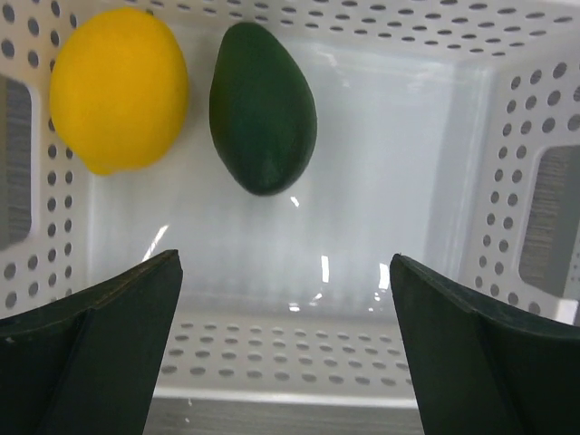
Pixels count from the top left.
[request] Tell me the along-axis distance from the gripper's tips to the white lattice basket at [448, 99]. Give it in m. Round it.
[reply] About 0.14 m
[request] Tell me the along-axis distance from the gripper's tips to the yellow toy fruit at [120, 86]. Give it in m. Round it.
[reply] About 0.07 m
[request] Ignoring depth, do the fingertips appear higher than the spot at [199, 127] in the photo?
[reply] No
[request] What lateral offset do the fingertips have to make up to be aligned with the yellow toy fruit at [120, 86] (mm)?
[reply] Left by 78 mm
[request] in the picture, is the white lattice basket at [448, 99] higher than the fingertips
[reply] Yes
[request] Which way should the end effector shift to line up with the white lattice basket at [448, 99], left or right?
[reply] Right
